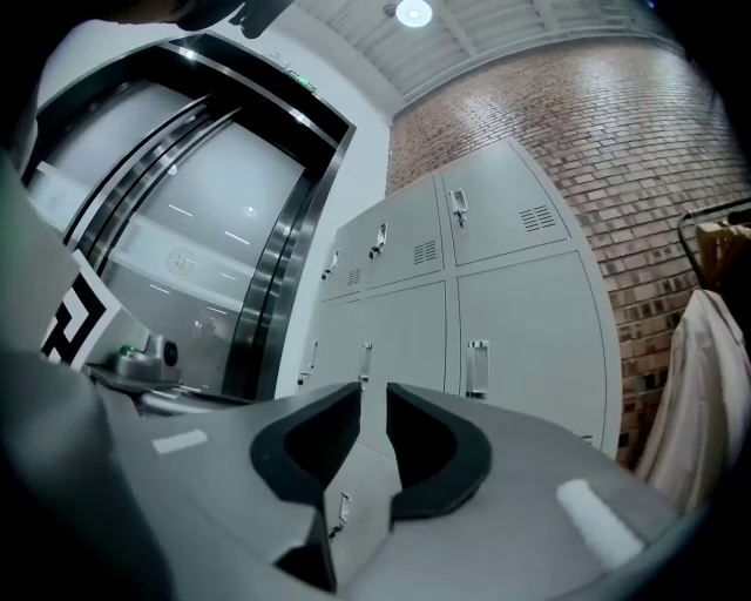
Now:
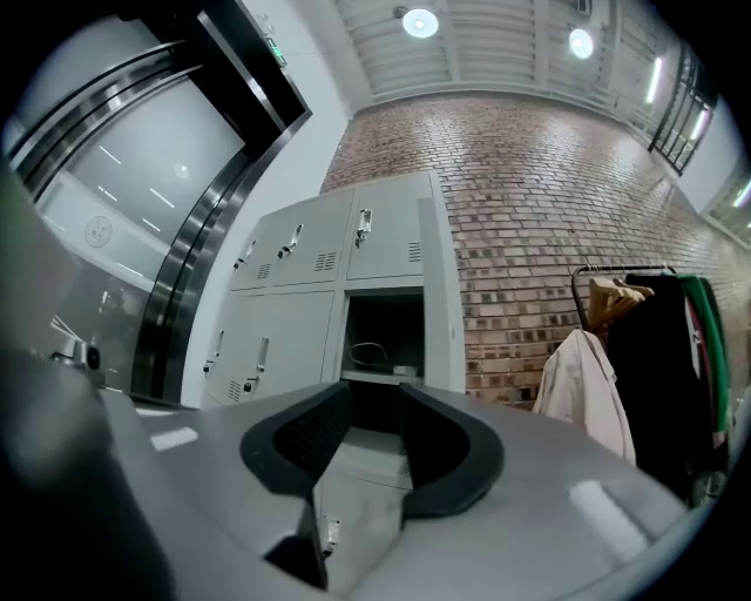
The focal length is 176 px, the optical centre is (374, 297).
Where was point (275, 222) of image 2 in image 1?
[355, 228]
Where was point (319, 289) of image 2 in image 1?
[425, 282]
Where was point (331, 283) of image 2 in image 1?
[438, 273]
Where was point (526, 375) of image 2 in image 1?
[649, 358]
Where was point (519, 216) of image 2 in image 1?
[601, 173]
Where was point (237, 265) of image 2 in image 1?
[324, 276]
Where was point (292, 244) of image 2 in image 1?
[380, 244]
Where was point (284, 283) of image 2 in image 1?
[381, 283]
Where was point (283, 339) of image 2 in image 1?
[390, 343]
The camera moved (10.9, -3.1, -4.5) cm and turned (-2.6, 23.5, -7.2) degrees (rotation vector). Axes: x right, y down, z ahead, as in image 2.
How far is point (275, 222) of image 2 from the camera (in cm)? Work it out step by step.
In image 1: (355, 228)
Lens distortion: too large to triangulate
Depth ≈ 73.1 cm
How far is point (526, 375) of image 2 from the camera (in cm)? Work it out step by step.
In image 1: (649, 358)
Lens distortion: too large to triangulate
Depth ≈ 56.9 cm
